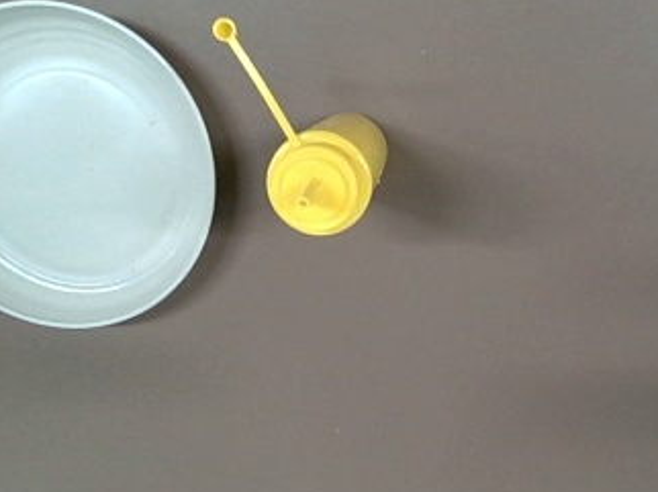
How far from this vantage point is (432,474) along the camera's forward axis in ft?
1.740

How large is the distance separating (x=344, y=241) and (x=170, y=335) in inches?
5.31

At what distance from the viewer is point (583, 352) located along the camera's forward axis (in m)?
0.493

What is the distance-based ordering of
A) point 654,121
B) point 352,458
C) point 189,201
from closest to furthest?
point 654,121
point 189,201
point 352,458

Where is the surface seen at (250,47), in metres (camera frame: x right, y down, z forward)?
(-0.046, -0.119, 0.490)

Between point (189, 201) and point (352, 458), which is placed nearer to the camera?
point (189, 201)

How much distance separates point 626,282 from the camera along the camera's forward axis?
47.9 centimetres

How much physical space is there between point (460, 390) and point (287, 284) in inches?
5.25

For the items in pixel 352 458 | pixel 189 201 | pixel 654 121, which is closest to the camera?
pixel 654 121

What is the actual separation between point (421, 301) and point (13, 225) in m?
0.266

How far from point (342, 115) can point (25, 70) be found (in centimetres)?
19.7

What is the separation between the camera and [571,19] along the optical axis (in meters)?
0.454

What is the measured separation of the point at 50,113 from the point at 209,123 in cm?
9.9

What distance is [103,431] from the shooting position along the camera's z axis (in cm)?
56.3

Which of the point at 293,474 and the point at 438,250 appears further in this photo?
the point at 293,474

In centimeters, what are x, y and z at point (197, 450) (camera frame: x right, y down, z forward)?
(-9.0, 14.2, 55.5)

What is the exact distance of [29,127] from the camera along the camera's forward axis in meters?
0.518

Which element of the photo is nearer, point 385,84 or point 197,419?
point 385,84

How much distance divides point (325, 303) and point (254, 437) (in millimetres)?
111

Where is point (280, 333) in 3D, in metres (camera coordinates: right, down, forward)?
(-0.031, 0.058, 0.526)

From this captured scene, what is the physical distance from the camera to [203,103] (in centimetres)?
50.2

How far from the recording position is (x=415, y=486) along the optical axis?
0.534m

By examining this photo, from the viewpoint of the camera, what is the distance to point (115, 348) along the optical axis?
0.548 m
